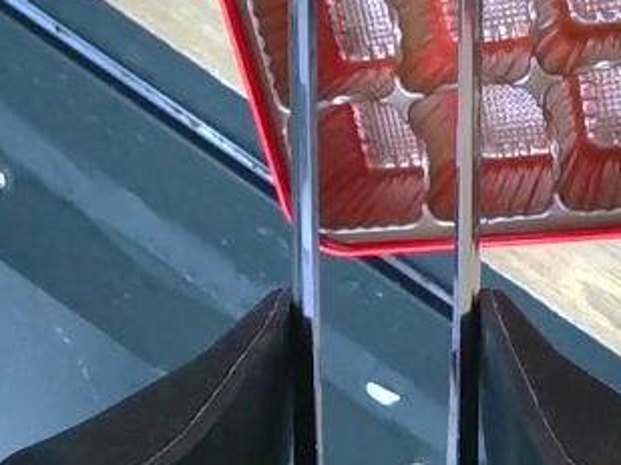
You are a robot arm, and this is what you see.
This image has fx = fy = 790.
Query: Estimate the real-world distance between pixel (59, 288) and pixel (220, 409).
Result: 34.3 centimeters
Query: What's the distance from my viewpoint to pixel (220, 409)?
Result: 9.2 centimeters
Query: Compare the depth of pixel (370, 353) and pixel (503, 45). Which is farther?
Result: pixel (370, 353)
